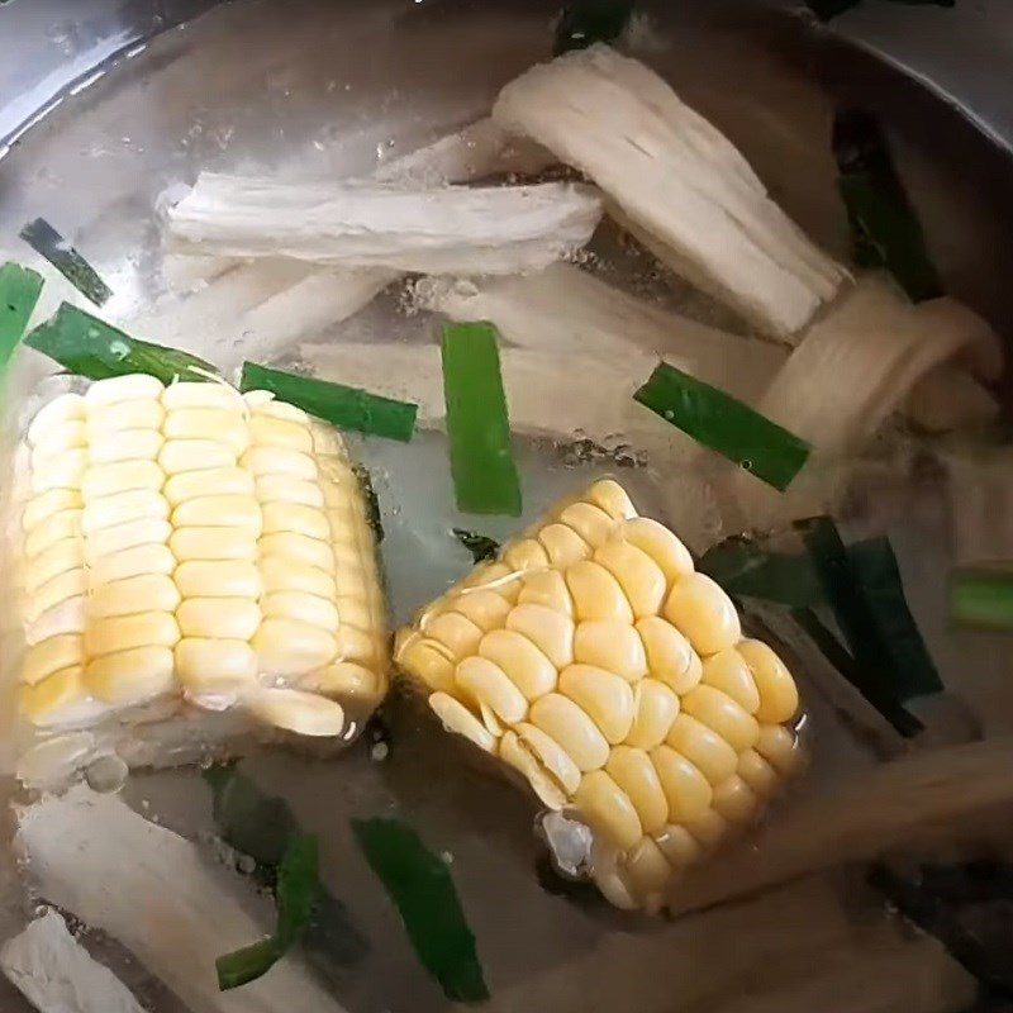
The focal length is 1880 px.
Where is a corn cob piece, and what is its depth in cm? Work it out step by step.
Position in the image: (612, 689)
Endpoints: (494, 564), (745, 826)
Span in pixels = sqrt((745 - 494)^2 + (826 - 564)^2) = 363 px
Physical span ≈ 4.5 cm
Depth = focal length * physical span / span in pixels = 1880 * 4.5 / 363 = 23.3 cm
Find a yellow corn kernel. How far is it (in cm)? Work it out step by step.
Position in the image: (134, 597)
Endpoints: (88, 604), (179, 589)
Span in pixels = sqrt((179 - 88)^2 + (604 - 589)^2) = 92 px
Physical span ≈ 1.2 cm
Depth = focal length * physical span / span in pixels = 1880 * 1.2 / 92 = 24.5 cm
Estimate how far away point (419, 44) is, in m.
0.307
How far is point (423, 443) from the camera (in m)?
0.280
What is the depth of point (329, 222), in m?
0.287
